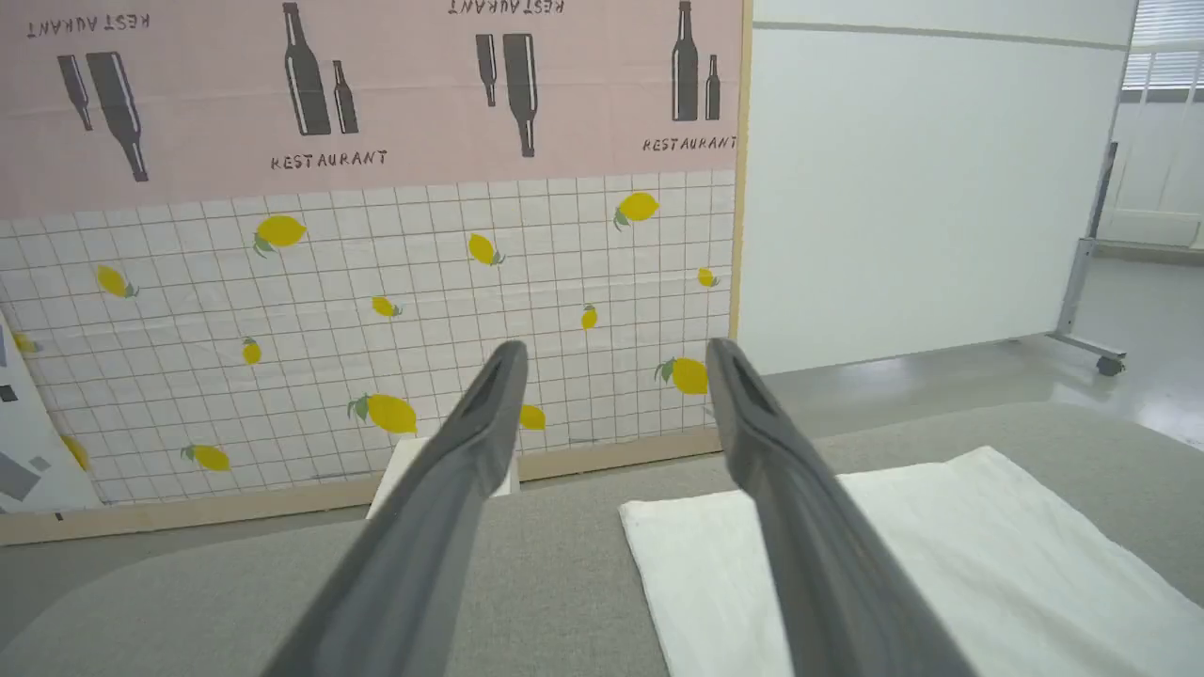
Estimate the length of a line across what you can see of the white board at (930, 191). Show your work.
Real size ~ 78.3 cm
Edges: (923, 350), (938, 36)
Apparent size = sqrt((938 - 923)**2 + (350 - 36)**2) = 314 px
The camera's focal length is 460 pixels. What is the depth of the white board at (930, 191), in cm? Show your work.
Distance from the camera = focal length * real size / apparent size = 460 * 78.3 / 314 = 114.7 cm
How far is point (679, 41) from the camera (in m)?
0.754
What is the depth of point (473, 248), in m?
0.805
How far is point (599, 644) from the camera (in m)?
0.285
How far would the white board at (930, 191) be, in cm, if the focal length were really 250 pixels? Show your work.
Distance from the camera = focal length * real size / apparent size = 250 * 78.3 / 314 = 62.3 cm
